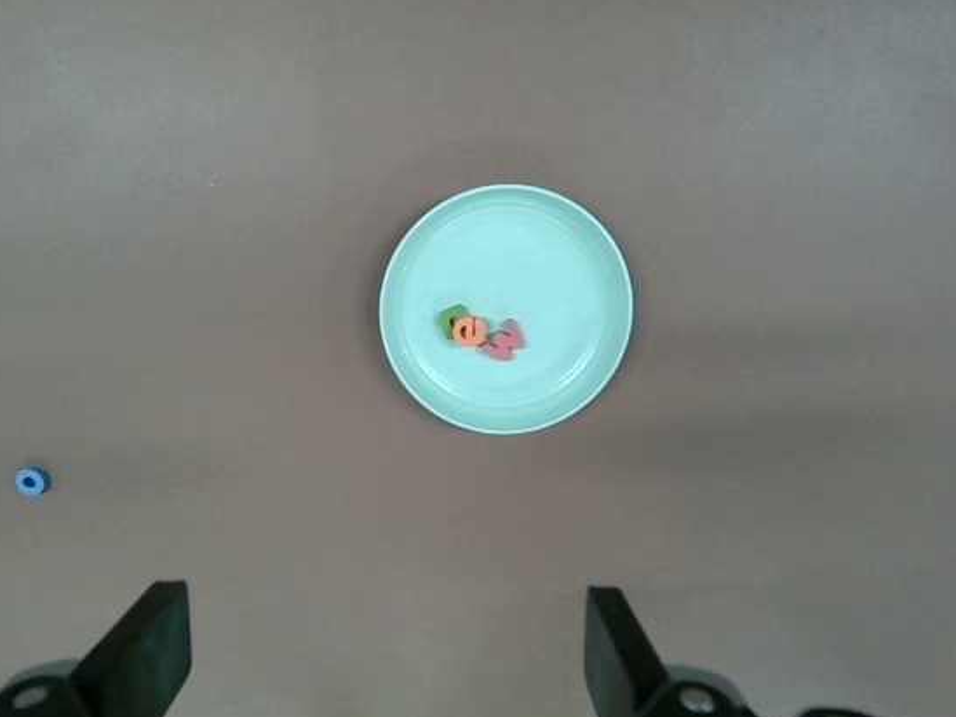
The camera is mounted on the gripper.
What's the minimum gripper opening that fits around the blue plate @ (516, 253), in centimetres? My estimate is 19.9 centimetres.
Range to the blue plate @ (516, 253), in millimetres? The camera is 534 millimetres from the blue plate @ (516, 253).
